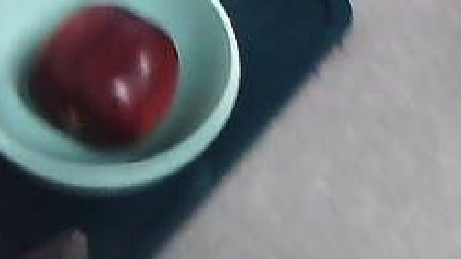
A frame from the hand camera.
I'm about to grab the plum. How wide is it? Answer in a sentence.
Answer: The estimated width of the plum is 6.4 cm.
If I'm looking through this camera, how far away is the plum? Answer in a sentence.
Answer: The image puts the plum at a depth of 37.2 cm.
